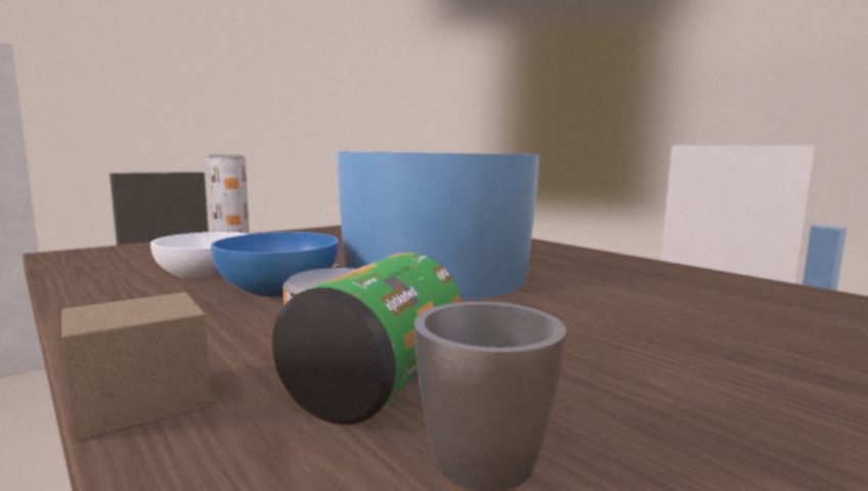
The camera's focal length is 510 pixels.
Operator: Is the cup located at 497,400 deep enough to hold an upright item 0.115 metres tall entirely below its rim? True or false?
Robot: False
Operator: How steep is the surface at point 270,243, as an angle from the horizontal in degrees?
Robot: 80
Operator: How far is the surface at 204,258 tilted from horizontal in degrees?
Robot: 78
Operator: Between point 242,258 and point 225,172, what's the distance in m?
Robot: 0.330
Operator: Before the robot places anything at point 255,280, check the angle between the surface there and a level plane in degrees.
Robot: 56
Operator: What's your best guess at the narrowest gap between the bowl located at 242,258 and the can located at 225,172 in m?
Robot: 0.215
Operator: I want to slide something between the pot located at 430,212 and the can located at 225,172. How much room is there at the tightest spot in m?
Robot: 0.230
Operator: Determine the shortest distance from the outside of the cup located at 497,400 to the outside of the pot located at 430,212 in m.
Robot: 0.223
